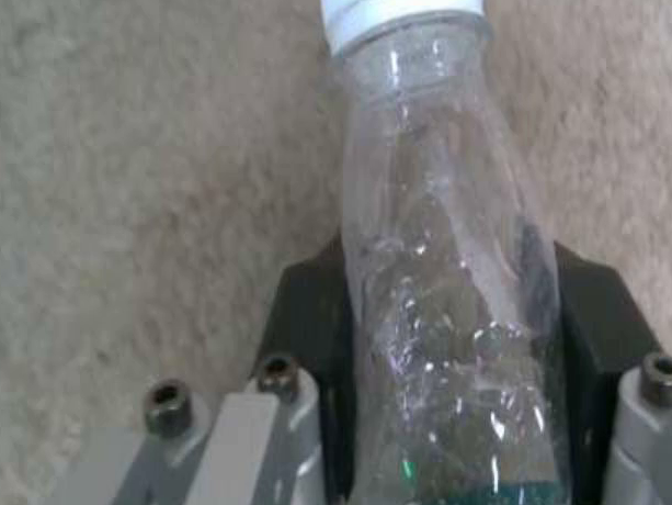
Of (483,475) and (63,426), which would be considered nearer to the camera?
(483,475)

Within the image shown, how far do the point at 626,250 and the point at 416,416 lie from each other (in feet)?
0.286

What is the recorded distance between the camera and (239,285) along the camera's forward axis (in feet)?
0.401

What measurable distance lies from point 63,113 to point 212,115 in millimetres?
29

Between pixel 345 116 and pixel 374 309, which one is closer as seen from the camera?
pixel 374 309

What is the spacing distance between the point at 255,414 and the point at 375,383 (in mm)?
29

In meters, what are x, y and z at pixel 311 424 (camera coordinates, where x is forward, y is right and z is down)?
(0.087, -0.004, 0.021)

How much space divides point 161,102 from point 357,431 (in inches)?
2.64

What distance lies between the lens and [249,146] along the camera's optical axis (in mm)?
123

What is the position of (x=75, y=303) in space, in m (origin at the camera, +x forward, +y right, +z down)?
(0.118, -0.054, 0.008)

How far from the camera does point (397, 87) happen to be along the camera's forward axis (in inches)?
4.17

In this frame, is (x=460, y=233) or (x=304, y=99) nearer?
(x=460, y=233)

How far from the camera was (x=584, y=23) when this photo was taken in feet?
0.461

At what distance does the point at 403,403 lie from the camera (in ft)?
0.322

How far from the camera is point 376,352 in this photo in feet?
0.334

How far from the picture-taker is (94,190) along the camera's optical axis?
0.118 m

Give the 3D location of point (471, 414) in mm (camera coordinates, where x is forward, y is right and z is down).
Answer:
(94, 25, 22)

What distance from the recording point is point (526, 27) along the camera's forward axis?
0.452 ft

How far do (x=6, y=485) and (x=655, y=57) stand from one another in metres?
0.178

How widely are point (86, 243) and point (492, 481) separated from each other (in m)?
0.089

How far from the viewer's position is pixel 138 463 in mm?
77
